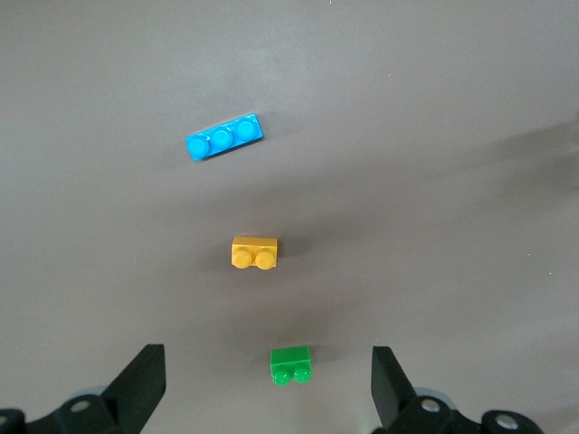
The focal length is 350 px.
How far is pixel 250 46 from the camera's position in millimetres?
451

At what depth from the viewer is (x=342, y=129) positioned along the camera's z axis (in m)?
0.486

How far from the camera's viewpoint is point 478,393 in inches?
24.74

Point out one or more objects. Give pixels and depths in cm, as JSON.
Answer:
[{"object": "green two-stud brick", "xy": [289, 366], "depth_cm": 53.7}, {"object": "yellow block", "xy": [254, 252], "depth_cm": 48.5}, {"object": "blue three-stud brick", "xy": [223, 137], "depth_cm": 42.9}]

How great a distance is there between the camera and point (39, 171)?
47.8 centimetres

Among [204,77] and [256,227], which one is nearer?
[204,77]

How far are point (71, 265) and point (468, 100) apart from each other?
2.033ft

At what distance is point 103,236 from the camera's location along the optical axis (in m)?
0.508

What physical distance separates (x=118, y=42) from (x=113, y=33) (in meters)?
0.012

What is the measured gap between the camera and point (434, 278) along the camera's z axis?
55.8 centimetres

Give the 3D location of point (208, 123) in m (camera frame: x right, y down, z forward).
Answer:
(-0.113, -0.132, 0.473)

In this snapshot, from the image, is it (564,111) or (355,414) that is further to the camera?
(355,414)

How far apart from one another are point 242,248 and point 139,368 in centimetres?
35.8

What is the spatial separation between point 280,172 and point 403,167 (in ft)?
0.583

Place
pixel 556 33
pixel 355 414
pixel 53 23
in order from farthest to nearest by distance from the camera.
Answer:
pixel 355 414
pixel 556 33
pixel 53 23

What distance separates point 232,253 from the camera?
48.7cm

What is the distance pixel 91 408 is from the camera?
0.107 metres

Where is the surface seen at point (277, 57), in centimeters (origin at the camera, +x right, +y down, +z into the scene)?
(-2.0, -21.4, 45.6)
